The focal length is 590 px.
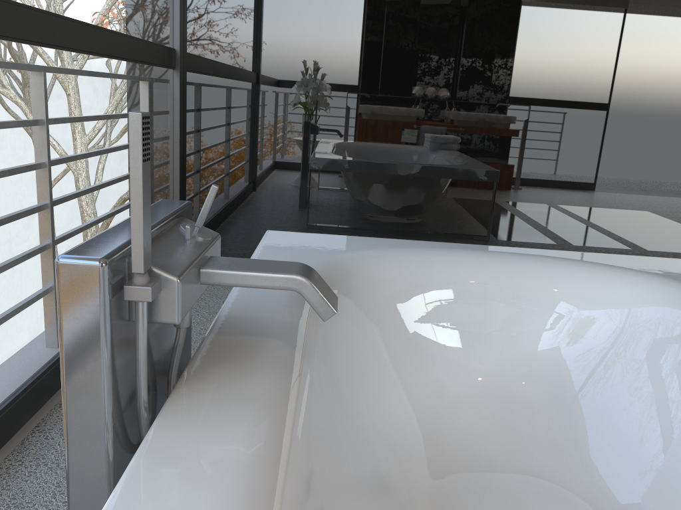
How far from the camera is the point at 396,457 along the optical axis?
140 cm

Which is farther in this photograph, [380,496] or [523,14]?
[523,14]

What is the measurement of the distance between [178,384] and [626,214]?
9.03 feet

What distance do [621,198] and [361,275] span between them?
198cm

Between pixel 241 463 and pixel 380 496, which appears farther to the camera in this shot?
pixel 380 496

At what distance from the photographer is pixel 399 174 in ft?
9.65

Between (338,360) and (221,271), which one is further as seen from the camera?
(338,360)

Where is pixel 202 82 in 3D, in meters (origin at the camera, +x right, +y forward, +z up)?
(-0.66, 2.84, 0.81)

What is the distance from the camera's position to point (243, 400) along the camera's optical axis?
0.80m

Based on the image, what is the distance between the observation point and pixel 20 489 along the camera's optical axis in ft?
4.40

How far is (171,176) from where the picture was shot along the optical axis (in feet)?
18.8

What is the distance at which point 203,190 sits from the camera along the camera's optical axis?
2.97 m

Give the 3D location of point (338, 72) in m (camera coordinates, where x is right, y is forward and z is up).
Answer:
(-0.01, 2.82, 0.85)

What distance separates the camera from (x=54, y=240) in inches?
158

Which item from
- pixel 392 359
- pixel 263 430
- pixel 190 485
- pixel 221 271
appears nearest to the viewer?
pixel 190 485

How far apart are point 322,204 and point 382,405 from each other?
1.65 metres

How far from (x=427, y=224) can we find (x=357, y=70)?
32.9 inches

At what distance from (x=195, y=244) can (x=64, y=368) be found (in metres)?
0.27

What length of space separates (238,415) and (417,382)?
2.94 ft

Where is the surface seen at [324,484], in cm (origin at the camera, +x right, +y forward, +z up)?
(-2, 86, -34)

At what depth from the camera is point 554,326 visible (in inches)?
64.6

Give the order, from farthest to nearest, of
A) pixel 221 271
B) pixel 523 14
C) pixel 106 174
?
pixel 106 174 > pixel 523 14 > pixel 221 271

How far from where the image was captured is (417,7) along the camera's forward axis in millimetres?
2750
